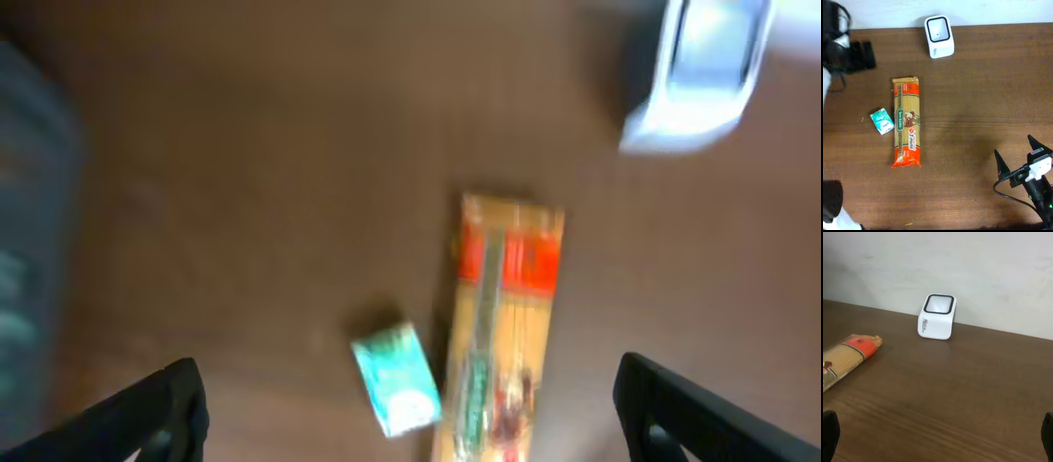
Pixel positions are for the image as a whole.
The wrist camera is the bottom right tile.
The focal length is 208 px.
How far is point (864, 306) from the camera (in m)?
0.772
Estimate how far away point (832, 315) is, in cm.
68.2
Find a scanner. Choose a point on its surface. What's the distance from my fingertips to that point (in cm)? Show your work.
Where the fingertips would meet: pixel (938, 422), depth: about 9.5 cm
Scanner: pixel (939, 316), depth: about 53.2 cm
Ahead = object depth - fingertip depth = 53.2 - 9.5 = 43.7 cm
Right of the fingertips: about -0.1 cm
Down from the fingertips: about -11.0 cm
Straight-line distance = sqrt(ahead^2 + right^2 + down^2) = sqrt(43.7^2 + (-0.1)^2 + (-11.0)^2) = 45.1 cm
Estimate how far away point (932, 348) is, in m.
0.511
